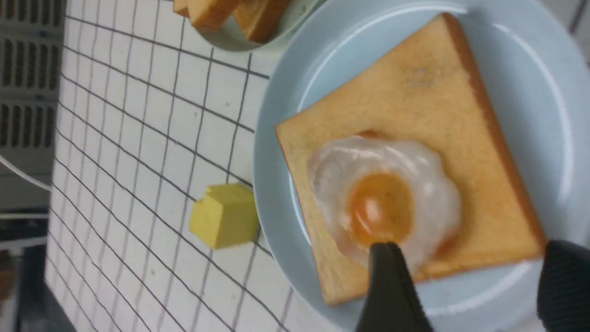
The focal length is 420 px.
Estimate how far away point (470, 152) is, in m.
0.18
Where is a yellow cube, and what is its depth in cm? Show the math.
Location: (224, 217)
Edge pixels: (216, 186), (227, 246)
Apparent span = √((227 − 216)² + (246 − 186)²) = 61 px
Physical span ≈ 4.3 cm
Depth = focal length × physical span / apparent span = 420 × 4.3 / 61 = 29.6 cm
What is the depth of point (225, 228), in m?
0.29
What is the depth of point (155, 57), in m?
0.40
